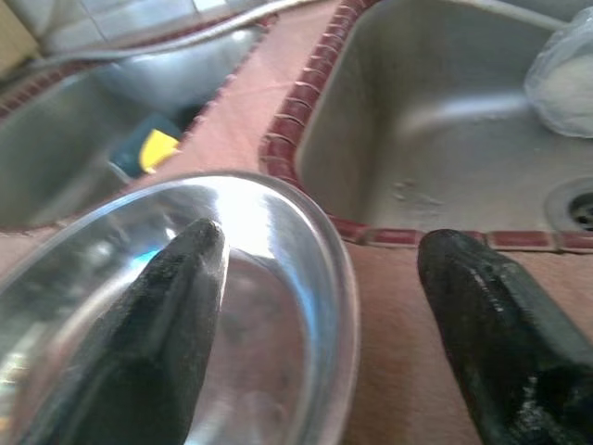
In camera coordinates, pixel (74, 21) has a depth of 589mm.
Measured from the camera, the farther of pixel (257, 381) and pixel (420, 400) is pixel (257, 381).
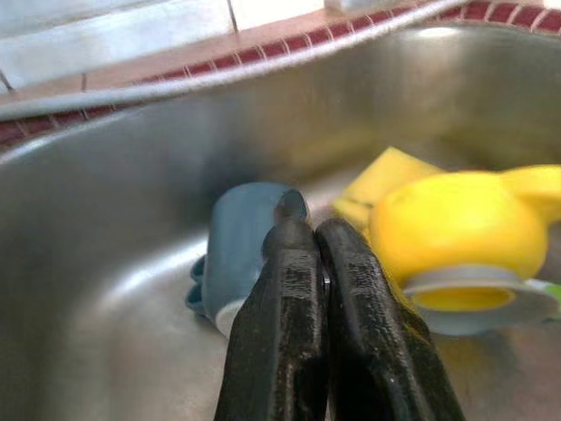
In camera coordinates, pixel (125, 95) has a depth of 240mm.
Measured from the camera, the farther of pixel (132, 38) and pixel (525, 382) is pixel (132, 38).
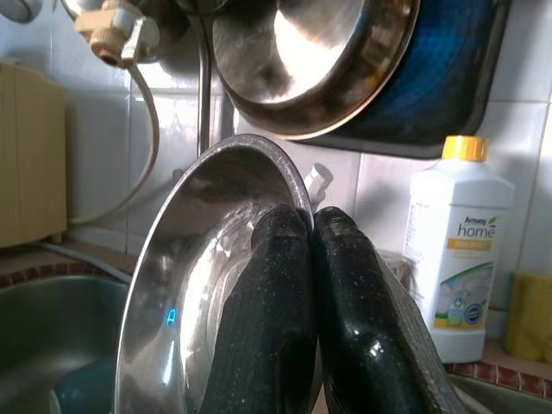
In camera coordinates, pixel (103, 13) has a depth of 312mm.
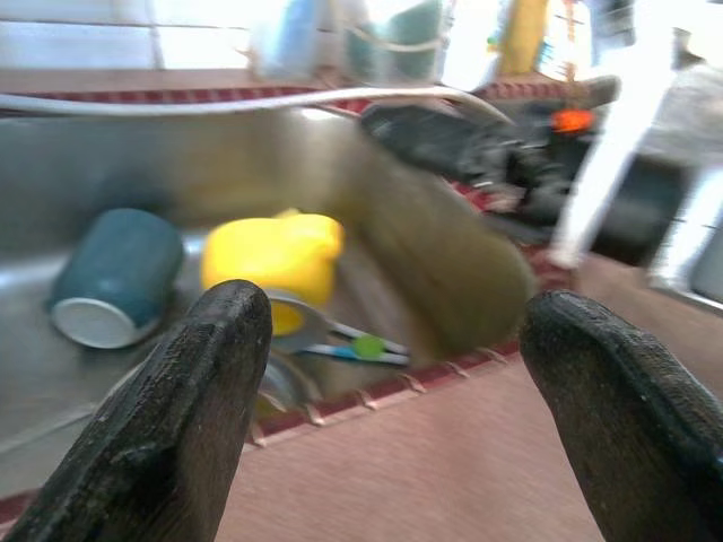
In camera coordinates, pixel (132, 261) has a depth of 342mm.
